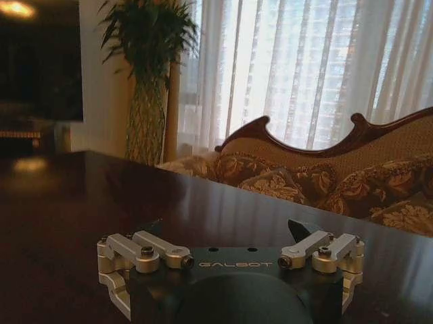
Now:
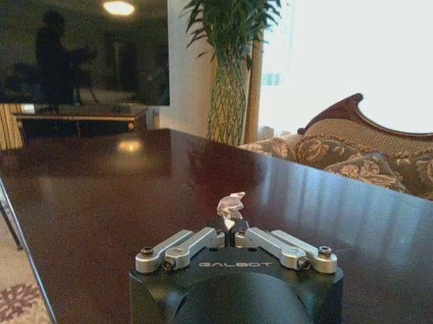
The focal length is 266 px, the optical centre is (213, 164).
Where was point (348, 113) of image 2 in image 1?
[258, 133]
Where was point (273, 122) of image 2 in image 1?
[191, 139]
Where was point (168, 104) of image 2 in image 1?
[80, 119]
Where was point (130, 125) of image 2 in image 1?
[35, 142]
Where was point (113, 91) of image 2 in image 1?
[11, 103]
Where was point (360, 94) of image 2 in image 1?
[267, 117]
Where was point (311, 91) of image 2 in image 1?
[225, 112]
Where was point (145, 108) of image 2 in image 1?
[52, 123]
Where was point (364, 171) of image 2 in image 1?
[273, 184]
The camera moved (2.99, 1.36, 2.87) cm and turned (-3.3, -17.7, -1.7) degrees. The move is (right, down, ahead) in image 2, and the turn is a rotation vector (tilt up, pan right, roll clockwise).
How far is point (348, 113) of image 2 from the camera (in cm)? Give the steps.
Match in image 1: (258, 133)
Lens distortion: small
With the camera's turn undone = (258, 133) rotated by (3.3, 17.7, 1.7) degrees = (352, 116)
Disparity in x = 352 − 348 = 4 px, too small to triangulate
Depth by eye ≈ 159.1 cm
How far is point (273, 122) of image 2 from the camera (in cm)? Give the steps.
Match in image 1: (191, 139)
Lens distortion: small
With the camera's turn undone = (191, 139) rotated by (3.3, 17.7, 1.7) degrees = (275, 123)
Disparity in x = 275 − 273 = 2 px, too small to triangulate
Depth by eye ≈ 270.6 cm
